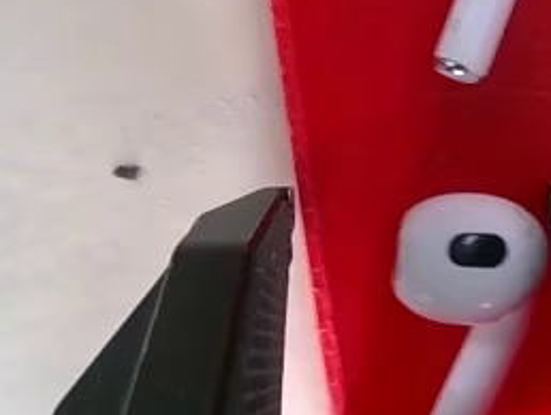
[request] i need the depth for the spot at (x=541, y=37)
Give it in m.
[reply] 0.100
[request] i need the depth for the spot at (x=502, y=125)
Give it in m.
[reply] 0.103
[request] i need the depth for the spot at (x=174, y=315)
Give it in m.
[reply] 0.073
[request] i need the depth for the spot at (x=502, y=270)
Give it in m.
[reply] 0.092
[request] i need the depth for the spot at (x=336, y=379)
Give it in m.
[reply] 0.108
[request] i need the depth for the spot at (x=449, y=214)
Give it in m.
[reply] 0.095
